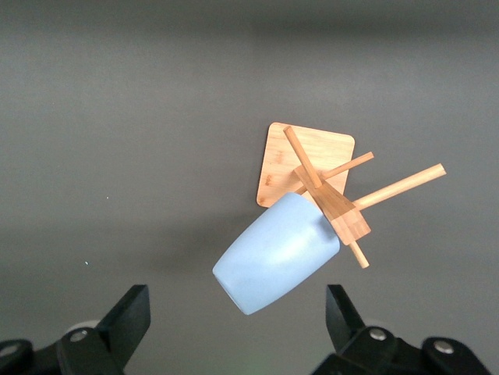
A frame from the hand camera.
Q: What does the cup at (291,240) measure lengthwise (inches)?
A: 4.2 in
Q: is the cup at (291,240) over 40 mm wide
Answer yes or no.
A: yes
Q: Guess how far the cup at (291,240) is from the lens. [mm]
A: 266 mm
